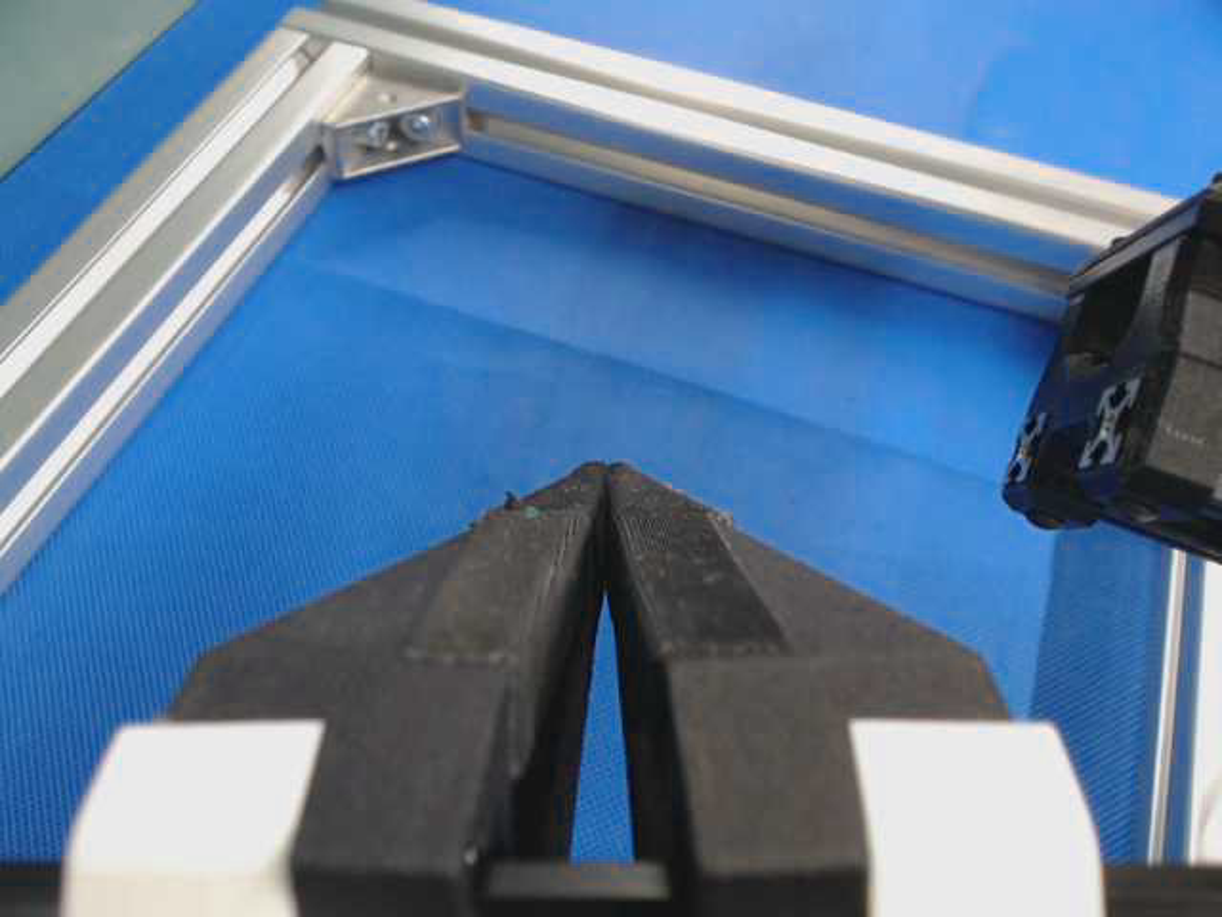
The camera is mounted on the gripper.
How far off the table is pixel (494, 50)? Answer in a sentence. Its height is 2.6 cm.
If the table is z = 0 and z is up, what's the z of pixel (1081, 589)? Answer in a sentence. Its height is 0.0 cm.
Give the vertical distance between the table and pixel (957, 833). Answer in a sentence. Its height is 17.4 cm.
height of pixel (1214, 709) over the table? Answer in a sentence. Its height is 1.6 cm.
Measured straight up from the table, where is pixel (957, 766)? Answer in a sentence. It's 17.3 cm up.
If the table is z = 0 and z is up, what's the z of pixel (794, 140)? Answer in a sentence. It's 2.9 cm up.
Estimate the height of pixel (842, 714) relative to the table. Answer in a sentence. It's 17.1 cm up.
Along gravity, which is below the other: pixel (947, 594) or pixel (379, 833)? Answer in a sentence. It's pixel (947, 594).
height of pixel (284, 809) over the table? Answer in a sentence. Its height is 17.2 cm.
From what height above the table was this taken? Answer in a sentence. It's 22.5 cm up.
